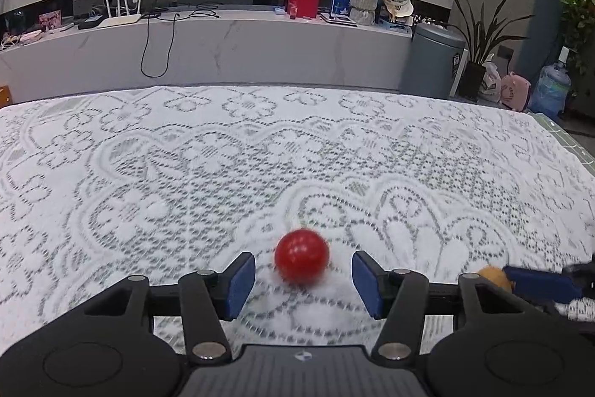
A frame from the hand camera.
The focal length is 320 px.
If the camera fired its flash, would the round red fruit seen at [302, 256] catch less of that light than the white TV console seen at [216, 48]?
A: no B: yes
A
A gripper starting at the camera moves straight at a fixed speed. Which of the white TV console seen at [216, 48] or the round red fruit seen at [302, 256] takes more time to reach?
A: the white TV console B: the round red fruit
A
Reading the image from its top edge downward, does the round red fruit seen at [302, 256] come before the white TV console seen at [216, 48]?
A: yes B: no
B
